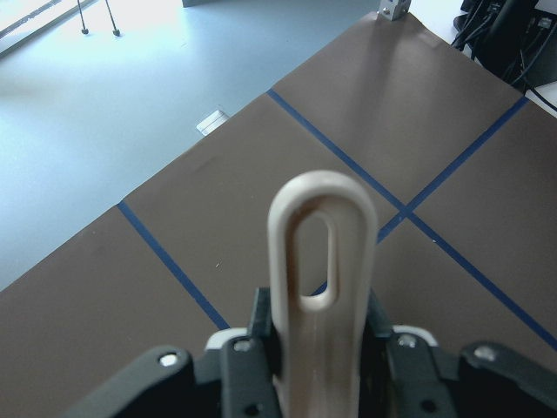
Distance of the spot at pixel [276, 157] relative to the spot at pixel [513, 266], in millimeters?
292
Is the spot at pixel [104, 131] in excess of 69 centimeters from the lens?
Yes
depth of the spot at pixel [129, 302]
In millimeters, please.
435
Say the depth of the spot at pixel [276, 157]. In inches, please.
19.6
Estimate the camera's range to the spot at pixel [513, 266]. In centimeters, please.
43.7
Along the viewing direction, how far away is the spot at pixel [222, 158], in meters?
0.499
